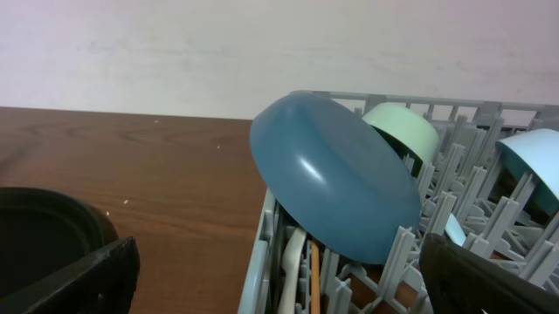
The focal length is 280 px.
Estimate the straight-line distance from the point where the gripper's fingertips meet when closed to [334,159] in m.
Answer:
0.142

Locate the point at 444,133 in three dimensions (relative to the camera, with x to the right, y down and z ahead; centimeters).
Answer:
(26.1, -3.4, 44.0)

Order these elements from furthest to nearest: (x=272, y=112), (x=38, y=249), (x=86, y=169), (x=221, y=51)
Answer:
(x=221, y=51) > (x=86, y=169) > (x=38, y=249) > (x=272, y=112)

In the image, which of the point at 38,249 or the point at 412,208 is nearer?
the point at 412,208

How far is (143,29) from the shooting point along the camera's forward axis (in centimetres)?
54.5

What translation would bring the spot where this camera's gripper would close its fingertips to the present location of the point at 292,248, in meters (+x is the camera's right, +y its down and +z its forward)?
(0.013, 0.041, 0.138)

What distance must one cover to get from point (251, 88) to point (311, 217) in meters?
0.425

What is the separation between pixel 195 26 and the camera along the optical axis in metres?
0.536

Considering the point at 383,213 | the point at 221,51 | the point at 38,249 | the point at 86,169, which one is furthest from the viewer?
the point at 221,51

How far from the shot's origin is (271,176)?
227 millimetres

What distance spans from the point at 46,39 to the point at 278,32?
0.471 meters

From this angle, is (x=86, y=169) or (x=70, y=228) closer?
(x=70, y=228)

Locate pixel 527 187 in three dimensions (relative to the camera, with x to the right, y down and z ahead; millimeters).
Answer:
(261, 33, 292)

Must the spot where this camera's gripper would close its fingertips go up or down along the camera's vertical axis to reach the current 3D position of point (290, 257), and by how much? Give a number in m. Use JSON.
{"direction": "down", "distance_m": 0.047}

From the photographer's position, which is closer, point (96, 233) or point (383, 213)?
point (383, 213)

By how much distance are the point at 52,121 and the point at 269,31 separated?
48.9cm

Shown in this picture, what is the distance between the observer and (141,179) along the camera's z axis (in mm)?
422

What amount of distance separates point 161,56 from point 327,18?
0.335m

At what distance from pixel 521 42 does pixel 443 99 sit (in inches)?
7.55

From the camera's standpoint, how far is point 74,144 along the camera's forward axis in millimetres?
508

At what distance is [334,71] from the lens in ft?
1.835

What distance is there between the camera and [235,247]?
31.6 cm

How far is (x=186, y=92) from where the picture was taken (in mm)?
602

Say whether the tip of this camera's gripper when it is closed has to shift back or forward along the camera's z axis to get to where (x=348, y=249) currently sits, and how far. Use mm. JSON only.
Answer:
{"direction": "forward", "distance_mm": 126}

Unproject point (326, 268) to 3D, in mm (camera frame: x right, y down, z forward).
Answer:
(40, 92, 231)

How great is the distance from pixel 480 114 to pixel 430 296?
0.465 meters

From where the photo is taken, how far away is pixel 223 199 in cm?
38.9
